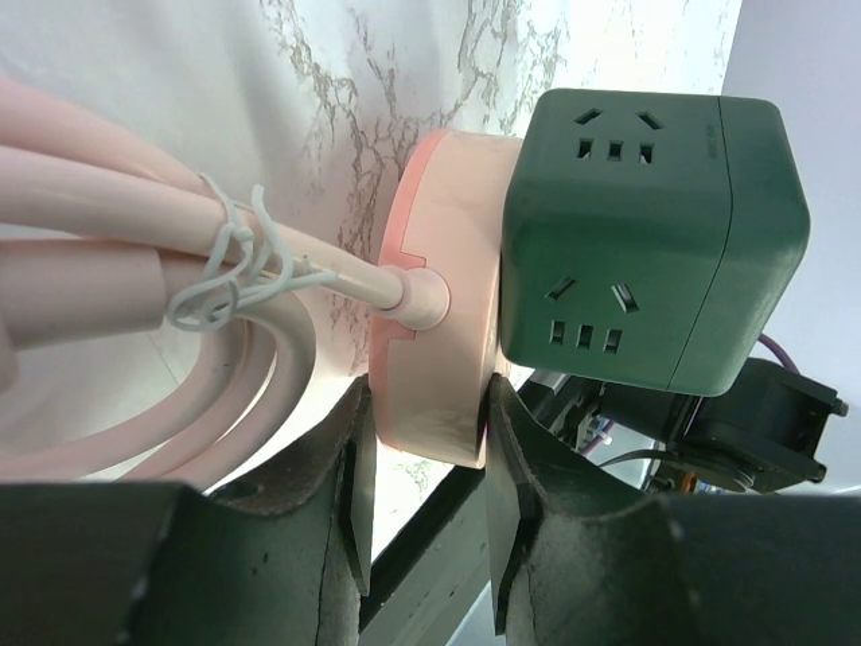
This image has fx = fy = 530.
**Question:** Which of the pink round disc or the dark green cube at pixel column 632, row 242 would a right-to-left scan of the image pass over second?
**Answer:** The pink round disc.

**Question:** Which way in the image would the pink round disc need to slide to cover the dark green cube at pixel column 632, row 242, right or left?
**Answer:** Right.

